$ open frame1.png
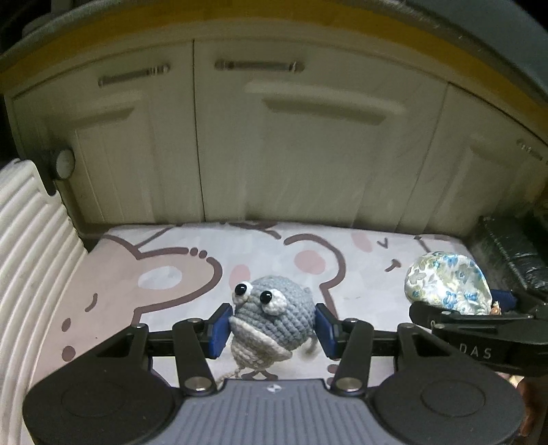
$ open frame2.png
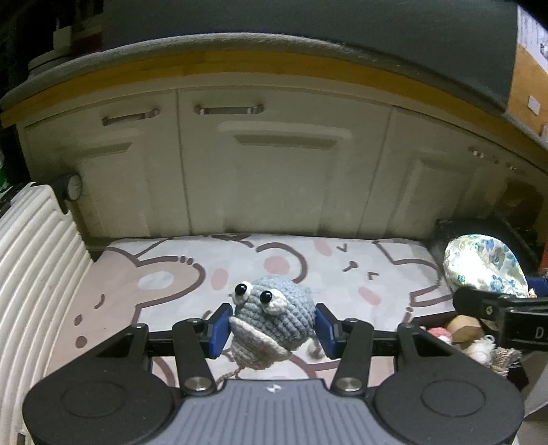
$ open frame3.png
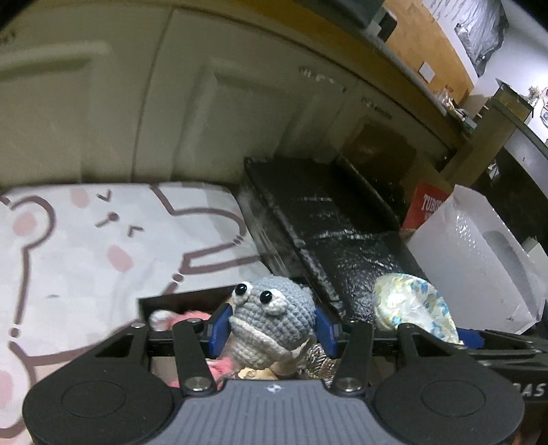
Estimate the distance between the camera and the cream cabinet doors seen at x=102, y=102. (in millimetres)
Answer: I'd say 247 mm.
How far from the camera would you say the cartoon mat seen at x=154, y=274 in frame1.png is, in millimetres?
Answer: It's roughly 337 mm from the lens.
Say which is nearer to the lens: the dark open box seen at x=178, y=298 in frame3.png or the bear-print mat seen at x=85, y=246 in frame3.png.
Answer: The dark open box, by the look of it.
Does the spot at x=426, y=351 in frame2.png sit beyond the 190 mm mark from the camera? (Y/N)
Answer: N
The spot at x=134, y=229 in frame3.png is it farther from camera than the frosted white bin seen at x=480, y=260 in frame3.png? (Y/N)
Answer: N
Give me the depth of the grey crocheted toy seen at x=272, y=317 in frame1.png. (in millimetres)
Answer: Estimated at 127 mm.
